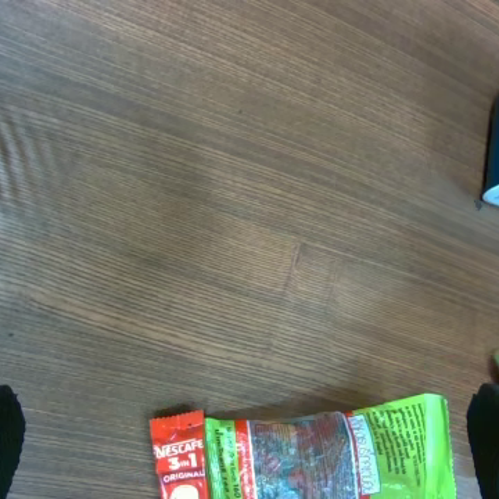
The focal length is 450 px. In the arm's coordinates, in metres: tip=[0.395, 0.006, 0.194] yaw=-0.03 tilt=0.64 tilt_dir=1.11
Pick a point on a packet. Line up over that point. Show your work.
Packet: at (372, 452)
Spot straight below the gripper: (150, 338)
Gap right in the image ≈ 0.137 m
Gap up in the image ≈ -0.071 m
Image right, in the arm's axes = (cos(yaw), sin(yaw)) = (cos(-0.03), sin(-0.03)) = (1.000, -0.030)
Image up, in the arm's axes = (-sin(yaw), cos(yaw)) = (0.030, 1.000)
Move = gap right * image right + gap up * image up = 0.137 * (1.000, -0.030) + (-0.071) * (0.030, 1.000) = (0.135, -0.075) m
Goal = tip + move = (0.395, 0.006) + (0.135, -0.075) = (0.530, -0.069) m
Length of the move = sqrt(0.135^2 + (-0.075)^2) = 0.154 m
Already lined up (within 0.02 m)? 0.154 >= 0.02, so no
